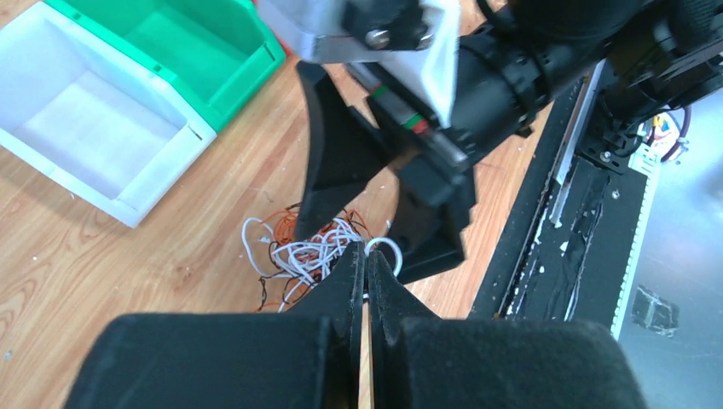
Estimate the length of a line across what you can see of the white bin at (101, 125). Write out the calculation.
Real size: about 12.2 cm
Edge pixels: (47, 175), (125, 56)
Size in the image = sqrt((125 - 47)^2 + (175 - 56)^2) = 142 px
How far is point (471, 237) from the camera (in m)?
0.419
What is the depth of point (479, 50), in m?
0.171
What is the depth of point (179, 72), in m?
0.415
